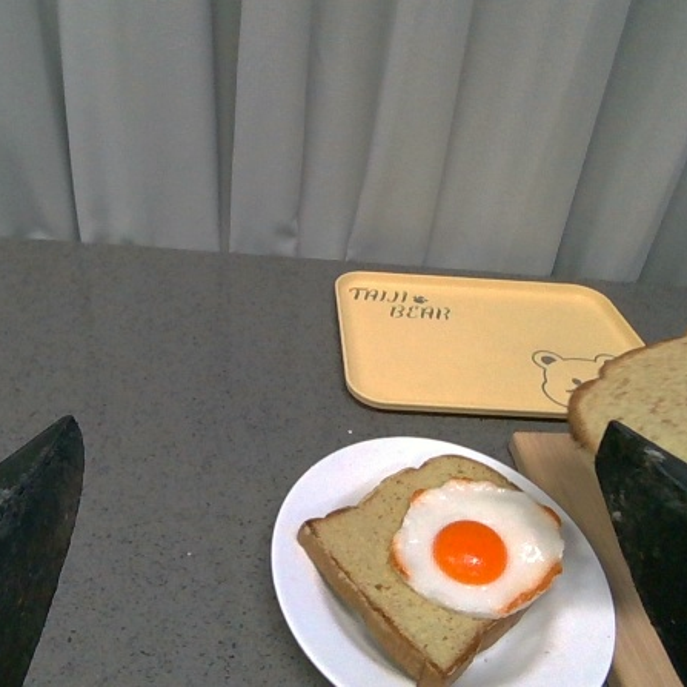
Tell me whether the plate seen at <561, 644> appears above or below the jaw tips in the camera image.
below

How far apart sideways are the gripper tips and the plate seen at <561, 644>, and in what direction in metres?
right: 0.15 m

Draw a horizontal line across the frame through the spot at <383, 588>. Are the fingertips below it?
no

